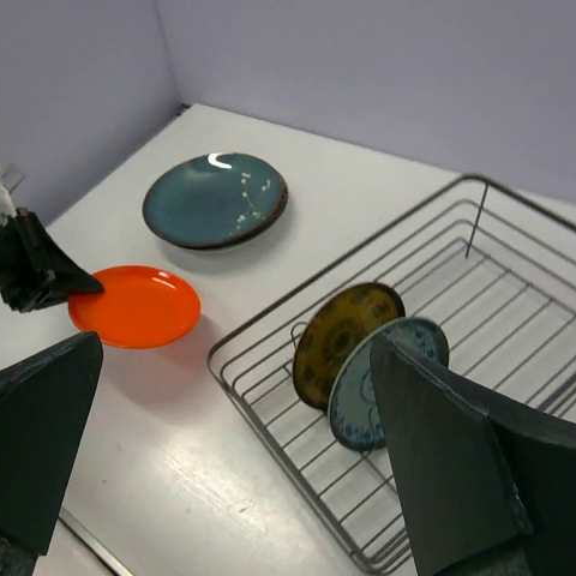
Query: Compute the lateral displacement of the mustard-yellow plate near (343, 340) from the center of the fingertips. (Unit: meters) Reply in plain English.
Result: I'd say 0.100 m to the right.
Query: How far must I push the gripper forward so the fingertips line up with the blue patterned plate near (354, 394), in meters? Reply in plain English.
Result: 0.130 m or so.
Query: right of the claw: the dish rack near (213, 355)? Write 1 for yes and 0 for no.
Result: 0
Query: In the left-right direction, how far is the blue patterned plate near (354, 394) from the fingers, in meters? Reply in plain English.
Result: 0.103 m to the right, more or less.
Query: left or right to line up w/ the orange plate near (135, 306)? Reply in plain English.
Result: Going by the photo, left.
